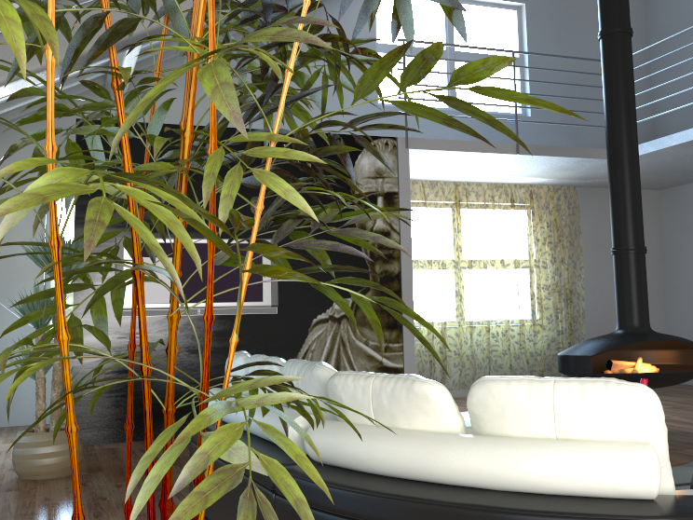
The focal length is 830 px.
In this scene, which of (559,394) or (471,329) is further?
(471,329)

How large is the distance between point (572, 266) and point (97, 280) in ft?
38.2

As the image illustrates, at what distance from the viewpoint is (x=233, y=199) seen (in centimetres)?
113

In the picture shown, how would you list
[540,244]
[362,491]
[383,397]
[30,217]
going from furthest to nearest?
[540,244] > [30,217] > [383,397] > [362,491]

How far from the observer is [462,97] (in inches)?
393

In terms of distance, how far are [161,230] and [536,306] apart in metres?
19.8

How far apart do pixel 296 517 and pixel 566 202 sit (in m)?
14.9

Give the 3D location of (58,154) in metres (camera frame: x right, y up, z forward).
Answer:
(-0.60, 0.22, 1.72)

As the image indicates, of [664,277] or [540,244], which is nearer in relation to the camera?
[664,277]

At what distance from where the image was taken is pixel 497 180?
964 cm

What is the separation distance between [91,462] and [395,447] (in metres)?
4.15

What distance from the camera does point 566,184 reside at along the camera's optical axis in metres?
10.1

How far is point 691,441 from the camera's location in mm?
3989

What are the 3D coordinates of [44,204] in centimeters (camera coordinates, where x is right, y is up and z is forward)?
(-46, 8, 127)

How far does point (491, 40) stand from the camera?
33.4ft

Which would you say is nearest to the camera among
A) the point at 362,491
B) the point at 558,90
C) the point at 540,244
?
the point at 362,491

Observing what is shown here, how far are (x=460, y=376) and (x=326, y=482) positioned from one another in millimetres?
10846

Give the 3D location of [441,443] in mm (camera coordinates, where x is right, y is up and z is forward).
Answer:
(239, -456, 2080)

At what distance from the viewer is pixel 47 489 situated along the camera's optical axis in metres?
4.87

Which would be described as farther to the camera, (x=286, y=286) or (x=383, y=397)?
(x=286, y=286)

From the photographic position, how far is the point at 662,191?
1067cm

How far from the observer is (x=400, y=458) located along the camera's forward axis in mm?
2139

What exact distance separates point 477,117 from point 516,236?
65.9 ft
